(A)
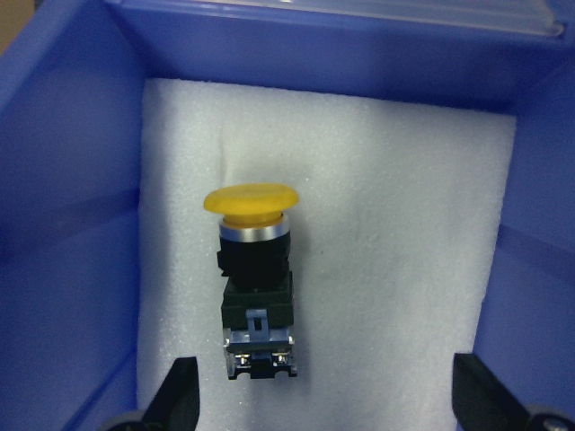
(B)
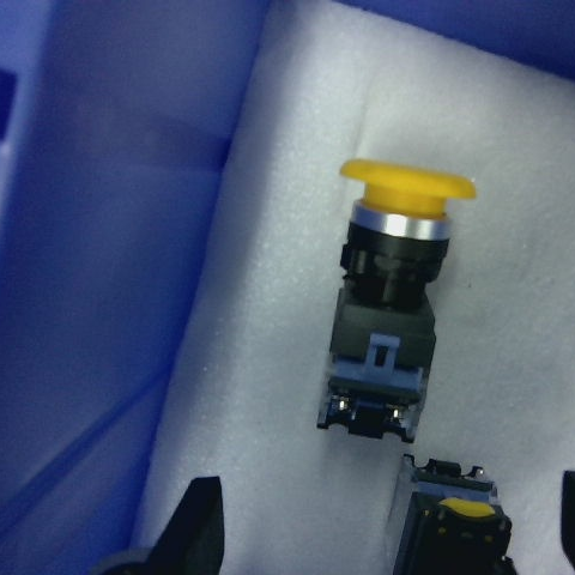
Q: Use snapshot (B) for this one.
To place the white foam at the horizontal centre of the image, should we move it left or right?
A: Left
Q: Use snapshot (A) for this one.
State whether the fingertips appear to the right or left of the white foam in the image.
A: Left
